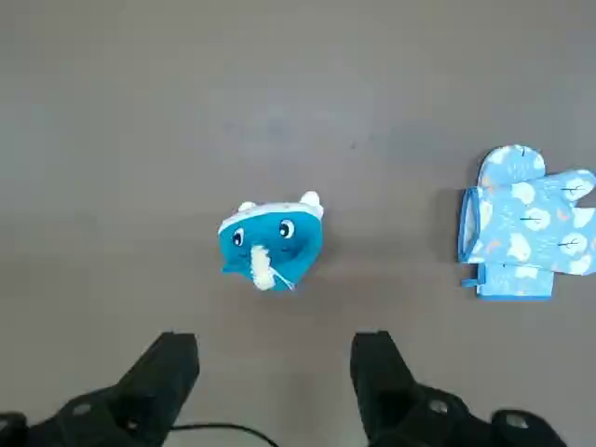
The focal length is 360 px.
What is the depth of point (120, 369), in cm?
65.5
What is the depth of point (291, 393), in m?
0.664
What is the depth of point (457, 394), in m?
0.662
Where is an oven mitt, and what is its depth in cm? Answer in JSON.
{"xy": [526, 223], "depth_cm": 58.3}
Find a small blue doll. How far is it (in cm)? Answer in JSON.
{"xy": [271, 244], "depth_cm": 43.1}
